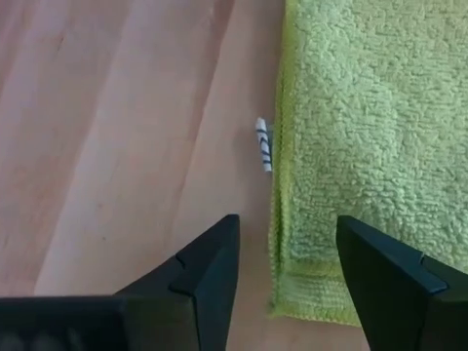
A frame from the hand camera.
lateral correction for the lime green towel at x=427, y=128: right
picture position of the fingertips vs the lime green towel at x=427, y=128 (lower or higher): lower
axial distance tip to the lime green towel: 27 mm
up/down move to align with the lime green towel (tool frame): up by 29 mm
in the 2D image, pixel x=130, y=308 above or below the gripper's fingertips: below
